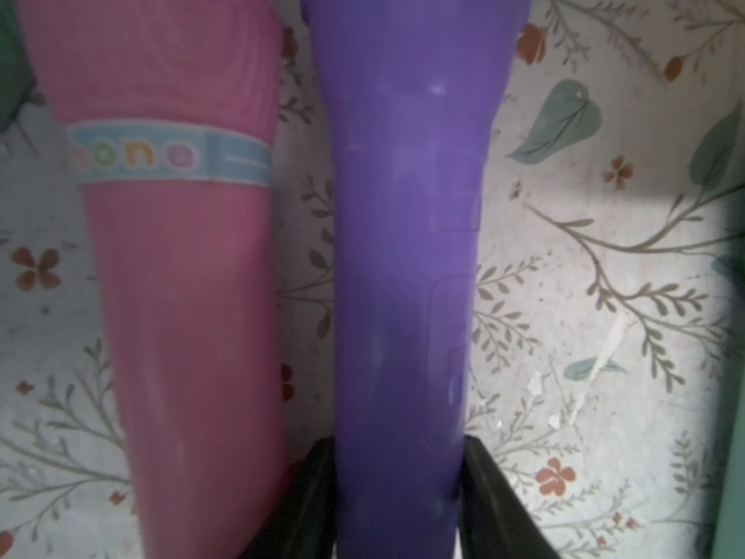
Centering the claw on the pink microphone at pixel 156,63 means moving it 3.9 cm to the left and 9.3 cm up.
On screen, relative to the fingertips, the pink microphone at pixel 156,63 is higher.
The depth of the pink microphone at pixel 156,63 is 5.2 cm.
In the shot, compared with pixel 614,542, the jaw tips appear higher.
